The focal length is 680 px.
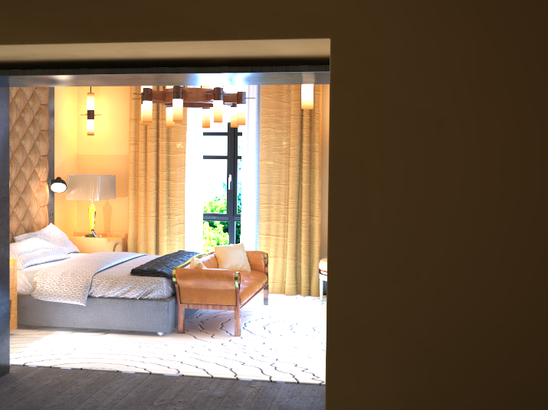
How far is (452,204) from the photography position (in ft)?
11.1

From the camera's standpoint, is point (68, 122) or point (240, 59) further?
point (68, 122)

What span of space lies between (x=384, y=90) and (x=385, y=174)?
42 centimetres

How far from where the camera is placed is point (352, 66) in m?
3.42

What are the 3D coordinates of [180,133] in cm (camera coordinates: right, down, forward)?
(-116, -89, 839)

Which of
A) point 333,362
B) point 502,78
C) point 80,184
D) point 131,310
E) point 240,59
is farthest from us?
point 80,184

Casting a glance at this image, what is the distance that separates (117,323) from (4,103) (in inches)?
90.1

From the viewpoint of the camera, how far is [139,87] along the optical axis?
8.46 metres

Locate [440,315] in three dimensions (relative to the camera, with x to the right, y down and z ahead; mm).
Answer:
(831, 553, 3408)

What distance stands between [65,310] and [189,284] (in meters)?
1.18

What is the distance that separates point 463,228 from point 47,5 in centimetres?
250

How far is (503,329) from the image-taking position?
3.36m

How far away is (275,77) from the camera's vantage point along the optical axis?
14.0 ft

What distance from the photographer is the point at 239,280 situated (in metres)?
6.18

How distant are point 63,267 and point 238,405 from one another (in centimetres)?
280

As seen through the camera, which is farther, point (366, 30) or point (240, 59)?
point (240, 59)

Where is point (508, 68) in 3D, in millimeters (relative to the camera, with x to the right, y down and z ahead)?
(1142, -666, 3294)

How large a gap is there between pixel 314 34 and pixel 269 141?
478cm

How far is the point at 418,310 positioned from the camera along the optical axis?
3425 millimetres

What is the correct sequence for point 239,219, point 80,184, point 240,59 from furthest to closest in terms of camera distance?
point 239,219, point 80,184, point 240,59

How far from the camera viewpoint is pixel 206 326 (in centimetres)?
656

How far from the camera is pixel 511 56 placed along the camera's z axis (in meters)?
3.29

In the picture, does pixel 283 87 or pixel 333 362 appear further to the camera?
pixel 283 87
